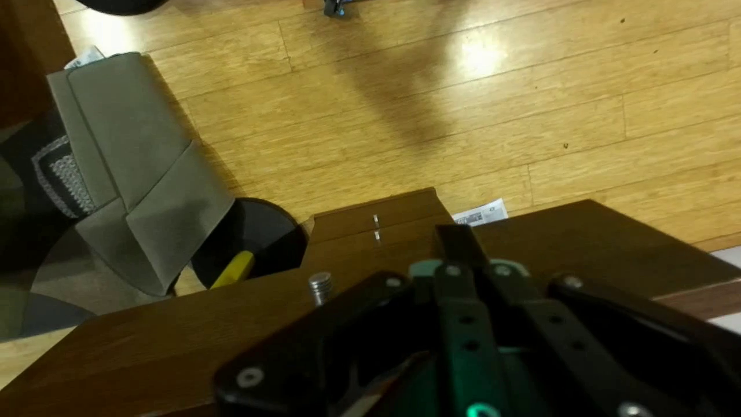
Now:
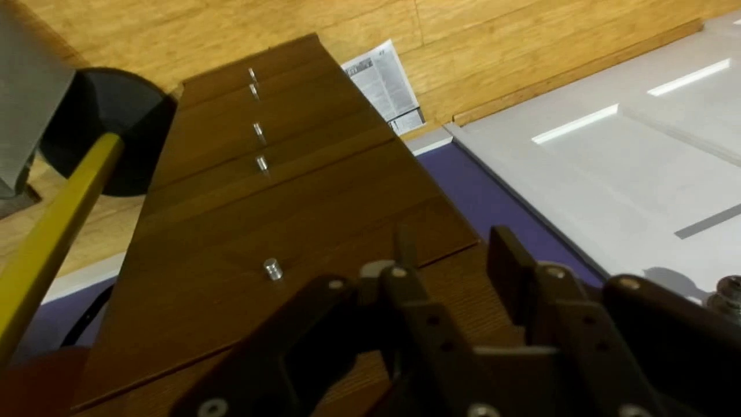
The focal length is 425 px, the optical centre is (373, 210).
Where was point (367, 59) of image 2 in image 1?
[477, 213]
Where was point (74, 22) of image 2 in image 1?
[244, 163]
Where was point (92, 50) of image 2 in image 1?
[251, 184]
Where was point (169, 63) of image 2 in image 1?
[307, 200]
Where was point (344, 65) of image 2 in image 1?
[455, 216]
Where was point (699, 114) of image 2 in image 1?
out of view
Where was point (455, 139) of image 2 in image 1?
hidden
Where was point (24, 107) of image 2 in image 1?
[192, 225]
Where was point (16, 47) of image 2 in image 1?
[200, 179]
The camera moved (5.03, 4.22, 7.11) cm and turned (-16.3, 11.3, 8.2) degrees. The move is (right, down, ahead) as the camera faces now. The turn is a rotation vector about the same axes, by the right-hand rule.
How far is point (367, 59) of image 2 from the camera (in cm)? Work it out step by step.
Match in image 1: (477, 213)
Lens distortion: small
Corrected for the turn = (477, 213) rotated by (16.3, -11.3, -8.2) degrees = (384, 81)
Disparity in y = 81 - 59 = 22 px
Pixels from centre = 81 - 210 = -129 px
Depth = (focal length * move down - pixels from centre * move ahead) / disparity = (425 * 4.22 - (-129) * 7.11) / 22 = (1793.5 - (-917.19)) / 22 = 2710.69 / 22 = 123.2 cm
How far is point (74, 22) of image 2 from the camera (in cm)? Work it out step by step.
Match in image 1: (244, 163)
Lens distortion: small
Corrected for the turn = (244, 163) rotated by (16.3, -11.3, -8.2) degrees = (115, 52)
Disparity in x = 115 - 74 = 41 px
Pixels from centre = 115 - 373 = -258 px
Depth = (focal length * move right - pixels from centre * move ahead) / disparity = (425 * 5.03 - (-258) * 7.11) / 41 = (2137.75 - (-1834.38)) / 41 = 3972.13 / 41 = 96.9 cm
